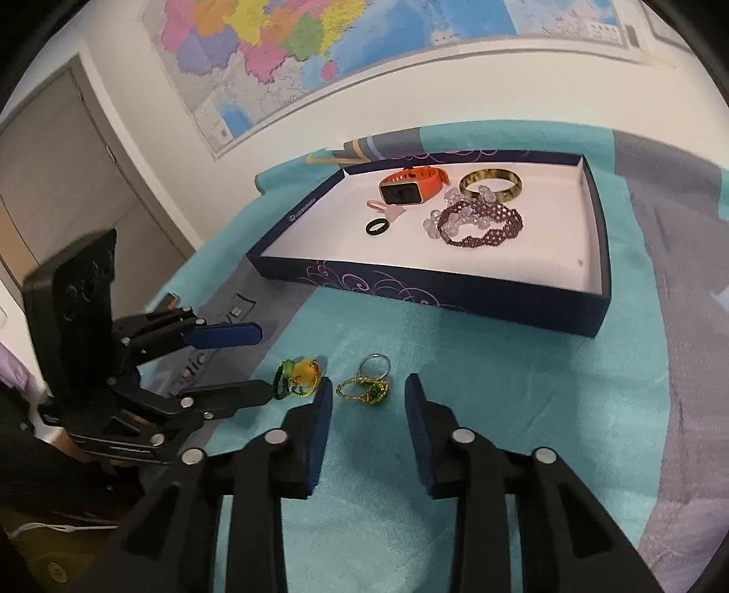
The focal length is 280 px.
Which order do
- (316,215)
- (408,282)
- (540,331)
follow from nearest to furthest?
1. (540,331)
2. (408,282)
3. (316,215)

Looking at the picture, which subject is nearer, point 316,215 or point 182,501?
point 182,501

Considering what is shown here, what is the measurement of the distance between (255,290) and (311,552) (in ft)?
0.787

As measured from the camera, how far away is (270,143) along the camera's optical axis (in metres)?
0.492

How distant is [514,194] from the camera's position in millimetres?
202

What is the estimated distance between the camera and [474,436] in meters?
0.074

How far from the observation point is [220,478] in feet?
0.208

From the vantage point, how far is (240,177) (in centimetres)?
64.5

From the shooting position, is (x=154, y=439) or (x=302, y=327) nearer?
(x=154, y=439)

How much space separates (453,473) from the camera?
0.066m

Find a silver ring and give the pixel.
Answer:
(375,365)

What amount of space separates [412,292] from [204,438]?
180 mm

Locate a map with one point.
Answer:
(283, 50)

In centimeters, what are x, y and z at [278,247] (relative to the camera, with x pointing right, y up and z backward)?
(-9.5, 7.3, -28.6)

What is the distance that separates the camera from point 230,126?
1.626 feet

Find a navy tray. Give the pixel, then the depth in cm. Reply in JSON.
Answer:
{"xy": [410, 292], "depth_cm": 16.8}

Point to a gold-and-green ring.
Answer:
[365, 390]

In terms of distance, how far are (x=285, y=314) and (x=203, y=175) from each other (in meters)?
0.854

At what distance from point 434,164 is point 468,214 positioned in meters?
0.117

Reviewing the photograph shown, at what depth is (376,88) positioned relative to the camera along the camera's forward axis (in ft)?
0.986

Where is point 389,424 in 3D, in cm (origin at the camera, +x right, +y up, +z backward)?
(1.2, -5.3, -13.0)
